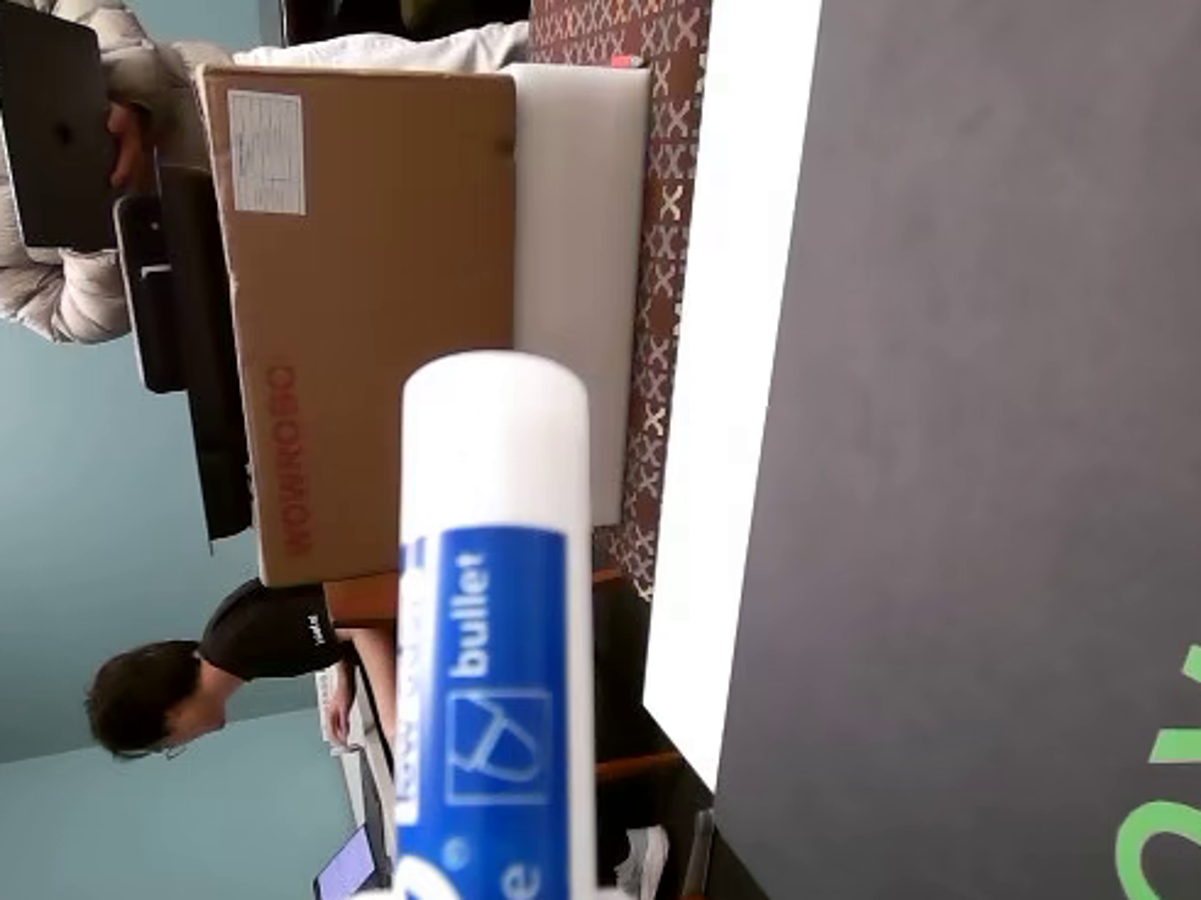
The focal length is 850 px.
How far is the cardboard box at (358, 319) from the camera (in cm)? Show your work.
True span ≈ 35.8 cm
Opposite edges: (358, 72), (358, 573)
Span in pixels = 573 - 72 = 501 px
Distance = focal length * true span / span in pixels = 850 * 35.8 / 501 = 60.7 cm
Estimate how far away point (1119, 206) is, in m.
0.198
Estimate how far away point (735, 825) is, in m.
0.394
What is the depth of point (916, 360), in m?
0.261
